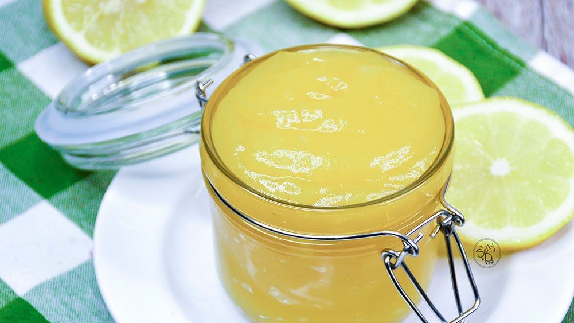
What's the distance to the lemon slice at (516, 172) from the camera position? Report lengths in inches. Round it.
Answer:
15 inches
what depth is the metal clamp at (449, 235) at
Report lengths in inches. Round it.
Answer:
14 inches
Is the glass jar lid farther from the camera than the glass jar at (324, 245)? Reply YES or NO.
Answer:
YES
